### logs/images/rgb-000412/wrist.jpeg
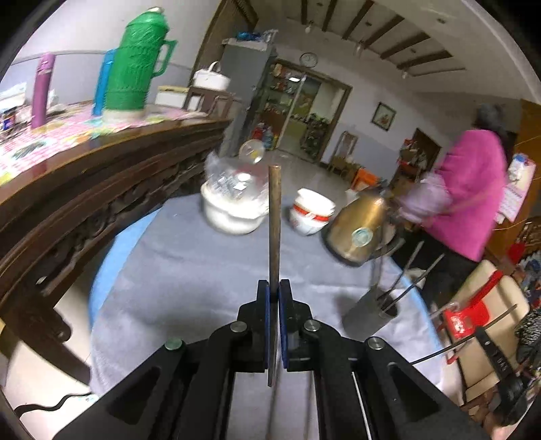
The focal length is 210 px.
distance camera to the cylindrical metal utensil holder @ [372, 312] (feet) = 1.0
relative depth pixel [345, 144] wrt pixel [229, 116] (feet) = 6.9
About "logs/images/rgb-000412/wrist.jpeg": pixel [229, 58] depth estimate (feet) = 6.6
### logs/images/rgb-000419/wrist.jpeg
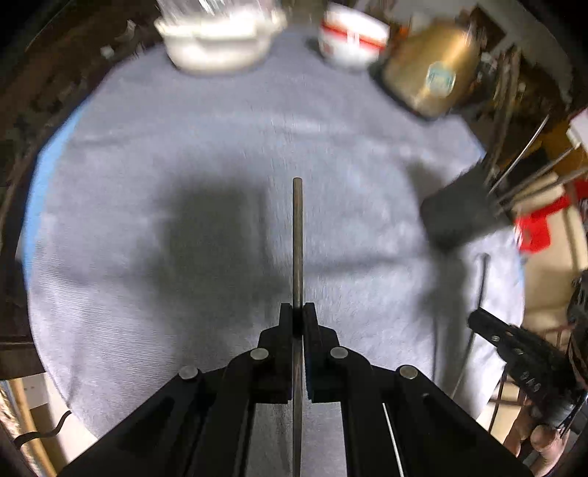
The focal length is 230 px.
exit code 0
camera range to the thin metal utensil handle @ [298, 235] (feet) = 0.4
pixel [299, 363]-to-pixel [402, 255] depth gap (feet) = 0.3
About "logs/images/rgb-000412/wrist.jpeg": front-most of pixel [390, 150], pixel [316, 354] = pixel [316, 354]
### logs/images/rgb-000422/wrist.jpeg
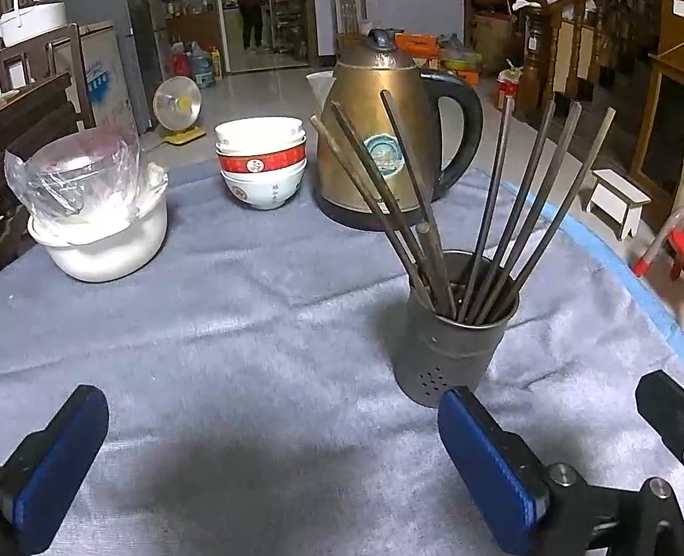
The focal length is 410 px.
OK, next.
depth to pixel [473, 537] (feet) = 0.7
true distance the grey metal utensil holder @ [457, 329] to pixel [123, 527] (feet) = 0.9
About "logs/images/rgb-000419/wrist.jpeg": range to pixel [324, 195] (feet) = 0.7
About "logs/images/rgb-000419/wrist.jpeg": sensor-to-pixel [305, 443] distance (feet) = 0.5
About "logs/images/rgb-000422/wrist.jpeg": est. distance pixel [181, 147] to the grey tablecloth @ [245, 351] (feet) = 7.7
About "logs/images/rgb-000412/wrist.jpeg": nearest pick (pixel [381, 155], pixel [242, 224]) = pixel [242, 224]
